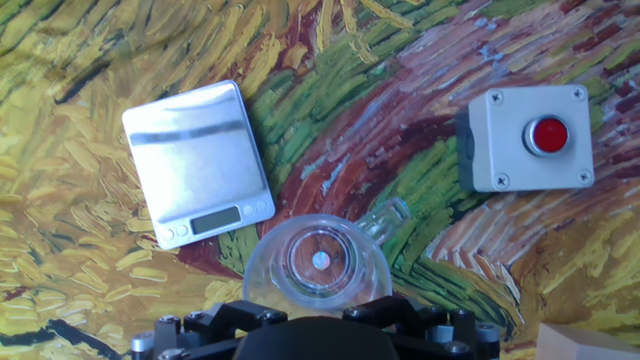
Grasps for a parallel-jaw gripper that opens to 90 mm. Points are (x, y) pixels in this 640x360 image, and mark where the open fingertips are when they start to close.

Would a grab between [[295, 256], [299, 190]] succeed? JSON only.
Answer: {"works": true}

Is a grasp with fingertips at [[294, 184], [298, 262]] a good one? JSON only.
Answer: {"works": true}

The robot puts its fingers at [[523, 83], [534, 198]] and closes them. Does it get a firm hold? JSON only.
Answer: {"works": true}

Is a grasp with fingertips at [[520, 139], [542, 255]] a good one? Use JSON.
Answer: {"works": false, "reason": "finger_hits_object"}

